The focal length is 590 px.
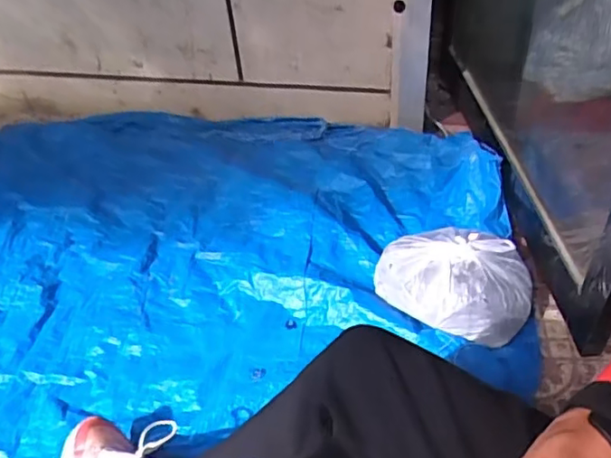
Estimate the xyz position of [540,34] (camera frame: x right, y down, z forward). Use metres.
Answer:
(0.645, -0.527, 1.584)

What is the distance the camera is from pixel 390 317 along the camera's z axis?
1.016m

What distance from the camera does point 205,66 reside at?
1398mm

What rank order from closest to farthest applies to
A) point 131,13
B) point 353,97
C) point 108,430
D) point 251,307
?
1. point 108,430
2. point 251,307
3. point 131,13
4. point 353,97

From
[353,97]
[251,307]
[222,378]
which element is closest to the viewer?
[222,378]

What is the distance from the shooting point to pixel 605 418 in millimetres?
285

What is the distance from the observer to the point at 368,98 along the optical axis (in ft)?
4.784

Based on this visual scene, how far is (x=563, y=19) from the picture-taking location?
5.261 ft

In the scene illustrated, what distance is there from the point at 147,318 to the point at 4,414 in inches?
9.86

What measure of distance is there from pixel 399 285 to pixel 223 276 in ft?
1.094

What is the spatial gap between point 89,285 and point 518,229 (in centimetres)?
83.0

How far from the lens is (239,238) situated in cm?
120.4

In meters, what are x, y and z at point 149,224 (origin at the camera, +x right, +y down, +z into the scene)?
(-0.301, -0.004, 1.261)

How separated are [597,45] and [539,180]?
637 mm

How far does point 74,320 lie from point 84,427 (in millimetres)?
282

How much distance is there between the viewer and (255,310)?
1088 mm

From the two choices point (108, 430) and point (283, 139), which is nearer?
point (108, 430)

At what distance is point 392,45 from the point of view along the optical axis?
1.349 meters

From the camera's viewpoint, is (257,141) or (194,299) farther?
(257,141)

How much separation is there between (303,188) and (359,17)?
1.268 ft

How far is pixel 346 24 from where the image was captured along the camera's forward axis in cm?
133.1

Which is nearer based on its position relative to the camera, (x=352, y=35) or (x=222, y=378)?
(x=222, y=378)

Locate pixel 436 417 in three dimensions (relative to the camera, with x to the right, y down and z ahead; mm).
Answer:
(121, 174, 522)
